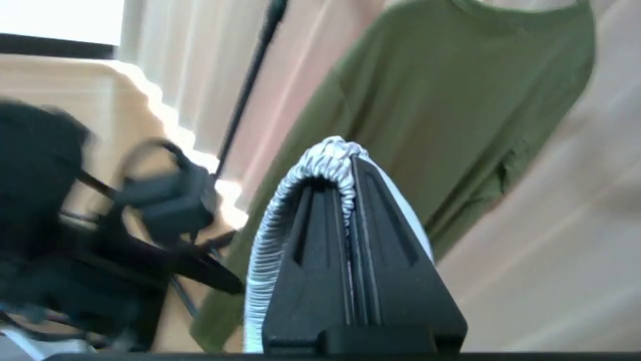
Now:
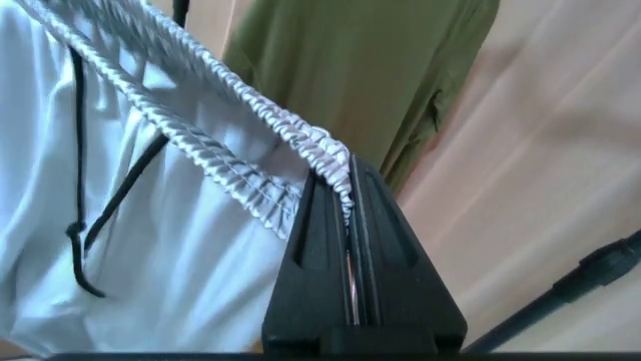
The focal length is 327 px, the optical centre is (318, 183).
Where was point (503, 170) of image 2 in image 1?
[554, 233]
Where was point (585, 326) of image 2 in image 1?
out of view
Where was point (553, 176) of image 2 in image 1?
[609, 248]
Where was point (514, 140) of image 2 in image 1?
[570, 205]
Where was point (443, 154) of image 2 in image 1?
[493, 207]
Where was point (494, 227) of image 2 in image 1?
[537, 288]
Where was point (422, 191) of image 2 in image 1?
[465, 239]
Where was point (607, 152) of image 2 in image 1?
out of view
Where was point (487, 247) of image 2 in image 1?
[526, 308]
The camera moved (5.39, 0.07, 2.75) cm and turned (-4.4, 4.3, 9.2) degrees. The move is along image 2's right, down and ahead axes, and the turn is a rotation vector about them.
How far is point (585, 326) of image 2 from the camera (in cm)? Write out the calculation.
Same point in image 1: out of view, so can't triangulate
Estimated depth ≈ 65.6 cm
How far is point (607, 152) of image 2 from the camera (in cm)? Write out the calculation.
Same point in image 1: out of view, so can't triangulate
Estimated depth ≈ 52.2 cm
